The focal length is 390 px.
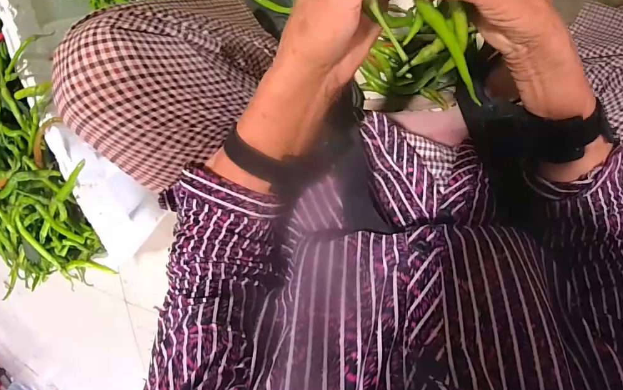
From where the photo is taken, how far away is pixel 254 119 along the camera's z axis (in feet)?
0.904

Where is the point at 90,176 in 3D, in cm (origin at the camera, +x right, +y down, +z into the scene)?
(-37.5, -1.4, 57.8)

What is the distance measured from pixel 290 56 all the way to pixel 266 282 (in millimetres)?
199

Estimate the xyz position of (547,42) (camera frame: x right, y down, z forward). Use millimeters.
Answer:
(164, -96, 213)

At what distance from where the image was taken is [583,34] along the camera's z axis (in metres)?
0.359

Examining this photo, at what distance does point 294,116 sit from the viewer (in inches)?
10.76

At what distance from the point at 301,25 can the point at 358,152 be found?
0.540 ft

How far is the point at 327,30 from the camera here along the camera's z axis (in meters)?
0.223

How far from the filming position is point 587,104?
0.758 feet

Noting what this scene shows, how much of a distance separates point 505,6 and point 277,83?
0.164 meters

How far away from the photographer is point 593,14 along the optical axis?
1.151 feet

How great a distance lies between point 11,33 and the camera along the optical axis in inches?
17.30

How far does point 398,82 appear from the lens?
2.034 ft

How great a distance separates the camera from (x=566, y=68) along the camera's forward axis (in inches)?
8.69

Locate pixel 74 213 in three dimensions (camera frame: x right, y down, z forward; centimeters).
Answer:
(-43.1, 5.6, 61.0)
